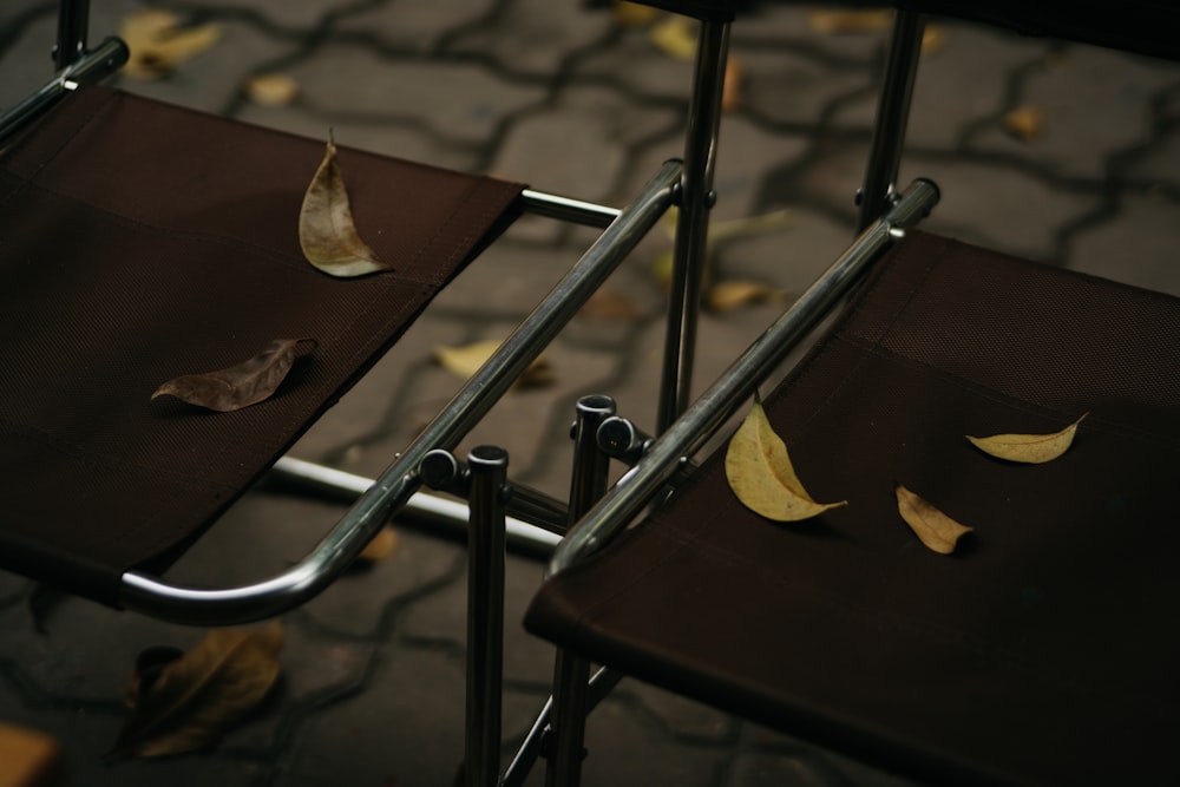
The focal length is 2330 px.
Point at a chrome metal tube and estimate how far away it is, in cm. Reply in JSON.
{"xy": [413, 454], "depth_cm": 123.1}
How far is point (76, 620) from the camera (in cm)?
165.2
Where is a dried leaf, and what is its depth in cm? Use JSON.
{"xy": [202, 693], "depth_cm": 158.4}
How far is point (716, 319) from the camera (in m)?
1.954
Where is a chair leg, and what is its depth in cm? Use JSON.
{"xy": [693, 220], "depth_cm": 144.6}
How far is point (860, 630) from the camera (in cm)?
117.1
